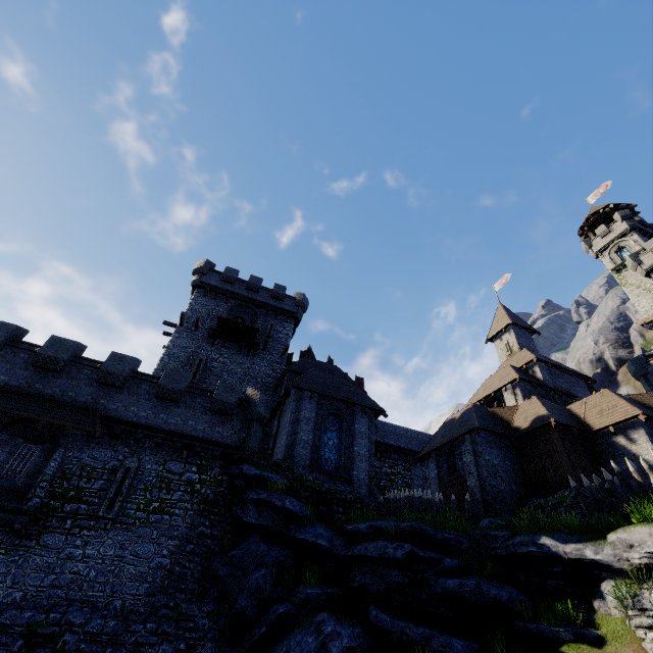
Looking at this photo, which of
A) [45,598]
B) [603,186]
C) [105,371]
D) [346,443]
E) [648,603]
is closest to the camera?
[648,603]

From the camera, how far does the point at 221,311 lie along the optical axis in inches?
1198

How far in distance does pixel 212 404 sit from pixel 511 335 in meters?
33.7

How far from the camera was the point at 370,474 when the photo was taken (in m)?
20.3

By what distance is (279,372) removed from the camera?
2881 cm

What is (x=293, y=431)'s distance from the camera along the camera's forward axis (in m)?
20.1

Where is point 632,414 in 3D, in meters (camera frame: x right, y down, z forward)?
(17.40, 5.03, 18.59)

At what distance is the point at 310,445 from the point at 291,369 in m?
7.19

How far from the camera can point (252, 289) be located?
106 ft

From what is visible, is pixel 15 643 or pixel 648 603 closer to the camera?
pixel 648 603

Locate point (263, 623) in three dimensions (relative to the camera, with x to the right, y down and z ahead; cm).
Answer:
(-251, 1190, 1306)

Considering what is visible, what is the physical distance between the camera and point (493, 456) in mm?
20875

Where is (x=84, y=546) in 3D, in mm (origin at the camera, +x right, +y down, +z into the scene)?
(-10263, 9312, 13828)

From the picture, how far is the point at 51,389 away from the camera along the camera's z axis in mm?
16438

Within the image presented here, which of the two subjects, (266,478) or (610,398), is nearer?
(266,478)

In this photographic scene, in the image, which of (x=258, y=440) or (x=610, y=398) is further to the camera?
(x=610, y=398)

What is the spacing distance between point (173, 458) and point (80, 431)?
185 inches

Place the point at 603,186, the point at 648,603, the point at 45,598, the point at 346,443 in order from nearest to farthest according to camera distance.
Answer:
the point at 648,603, the point at 45,598, the point at 346,443, the point at 603,186

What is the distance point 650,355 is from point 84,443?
9736cm

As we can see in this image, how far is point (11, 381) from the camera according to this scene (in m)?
16.0

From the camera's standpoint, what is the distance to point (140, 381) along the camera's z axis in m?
18.2

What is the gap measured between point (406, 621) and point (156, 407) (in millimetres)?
14978

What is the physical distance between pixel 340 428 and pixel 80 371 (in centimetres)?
1536
